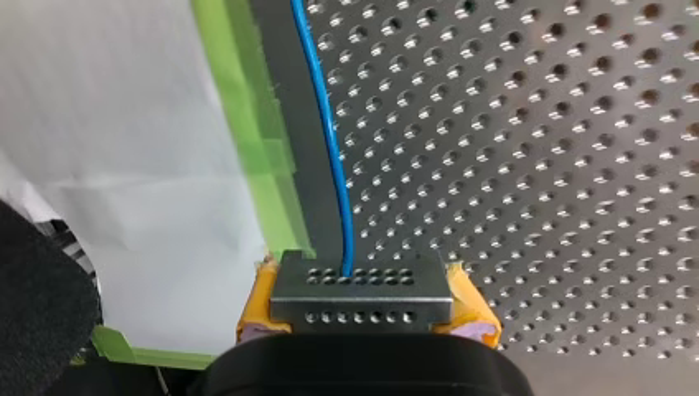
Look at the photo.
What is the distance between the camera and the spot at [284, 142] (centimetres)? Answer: ~33.5 cm
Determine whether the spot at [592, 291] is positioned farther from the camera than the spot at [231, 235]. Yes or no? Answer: No
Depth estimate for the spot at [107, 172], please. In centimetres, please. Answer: ~43.4 cm
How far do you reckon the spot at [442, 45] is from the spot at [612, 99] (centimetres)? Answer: ~9.0 cm
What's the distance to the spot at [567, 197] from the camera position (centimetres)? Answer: ~28.6 cm
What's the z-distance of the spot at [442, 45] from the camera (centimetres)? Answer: ~26.7 cm
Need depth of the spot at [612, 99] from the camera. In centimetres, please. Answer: ~25.2 cm
